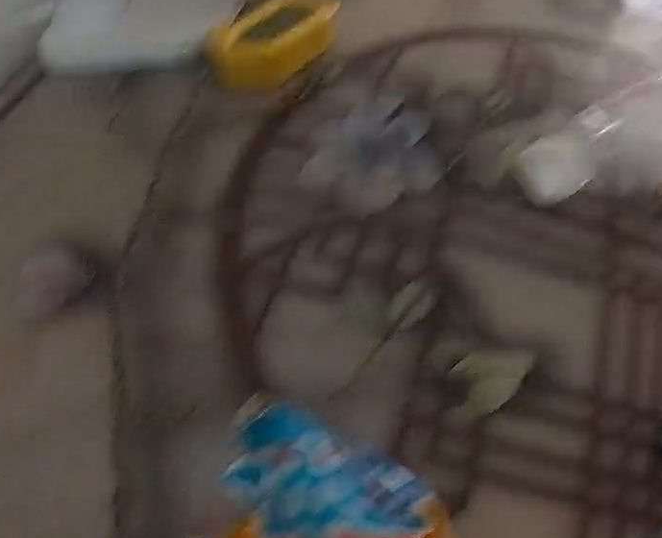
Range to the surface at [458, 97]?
13.5 in
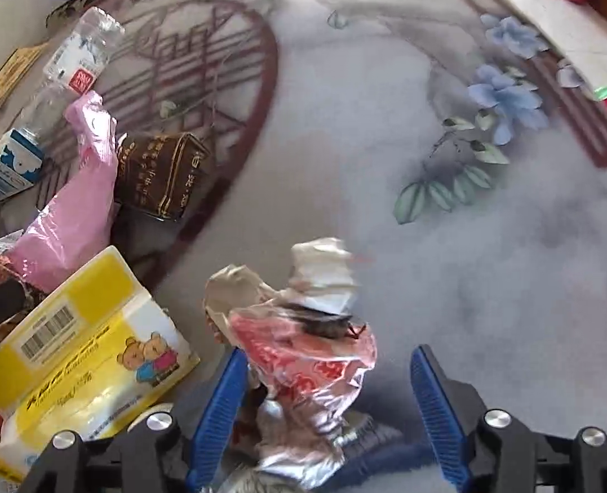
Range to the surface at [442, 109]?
7.5 in
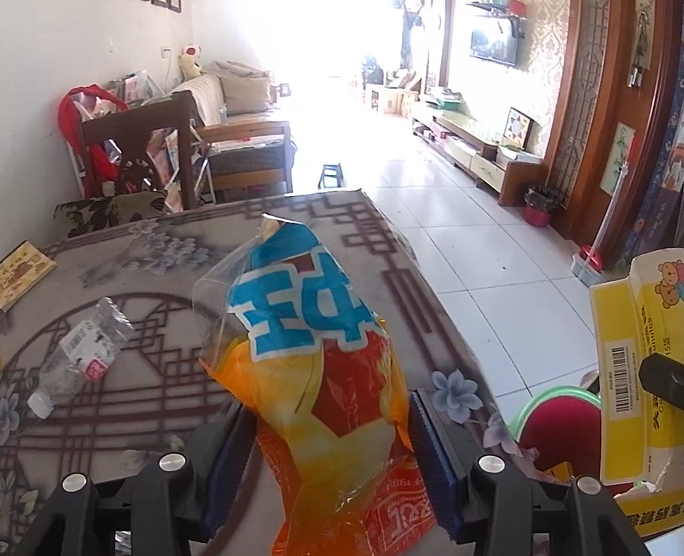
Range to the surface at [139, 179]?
35.6 in
